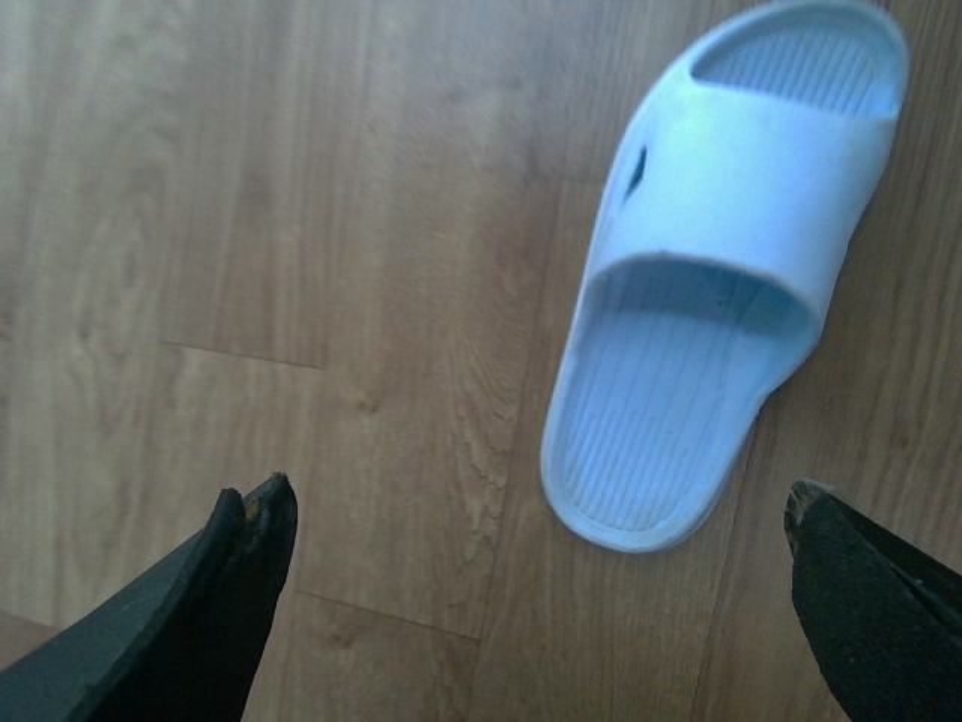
The pale blue slide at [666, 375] within 30 cm of the fingers' ends?
Yes
